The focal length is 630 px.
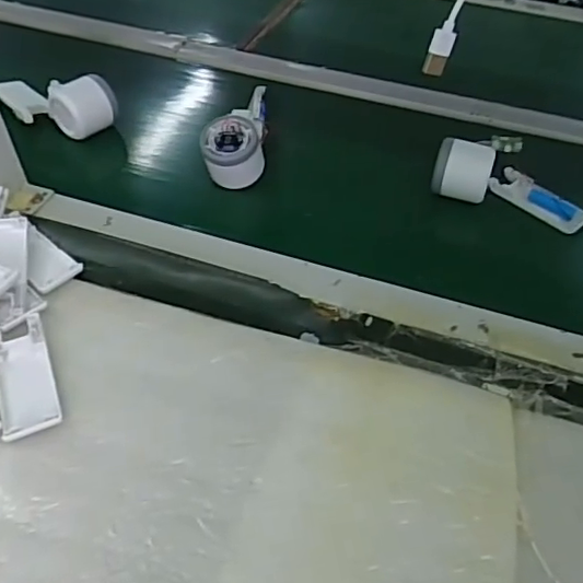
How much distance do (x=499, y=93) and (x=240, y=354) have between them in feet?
2.590

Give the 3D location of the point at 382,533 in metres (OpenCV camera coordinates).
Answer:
(0.058, 0.152, 0.402)

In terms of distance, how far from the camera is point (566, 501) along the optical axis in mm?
405

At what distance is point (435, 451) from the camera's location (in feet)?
1.432

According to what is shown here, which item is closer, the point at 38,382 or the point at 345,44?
the point at 38,382

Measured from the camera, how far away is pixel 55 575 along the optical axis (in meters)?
0.391

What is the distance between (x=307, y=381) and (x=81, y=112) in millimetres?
407

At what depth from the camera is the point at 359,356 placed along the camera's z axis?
0.489 metres

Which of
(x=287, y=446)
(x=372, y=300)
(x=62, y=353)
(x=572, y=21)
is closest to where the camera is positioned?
(x=287, y=446)

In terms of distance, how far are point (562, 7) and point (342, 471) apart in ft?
2.850

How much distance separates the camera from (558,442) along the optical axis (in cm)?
42.8

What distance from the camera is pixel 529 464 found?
423mm

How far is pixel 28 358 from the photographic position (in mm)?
490

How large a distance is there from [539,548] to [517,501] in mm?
30

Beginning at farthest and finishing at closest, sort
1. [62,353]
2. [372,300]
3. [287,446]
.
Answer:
[372,300] → [62,353] → [287,446]

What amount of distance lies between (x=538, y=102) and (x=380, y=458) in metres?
0.823

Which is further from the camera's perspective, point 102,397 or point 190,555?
point 102,397

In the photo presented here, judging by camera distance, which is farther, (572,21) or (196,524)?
(572,21)

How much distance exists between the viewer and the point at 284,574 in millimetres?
385

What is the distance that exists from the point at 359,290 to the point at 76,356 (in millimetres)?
236

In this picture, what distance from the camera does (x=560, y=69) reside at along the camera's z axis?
98.6 centimetres

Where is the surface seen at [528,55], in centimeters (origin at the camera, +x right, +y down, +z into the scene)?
(39.4, -39.2, 99.7)

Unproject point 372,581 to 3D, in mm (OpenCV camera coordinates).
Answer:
(49, 173, 383)
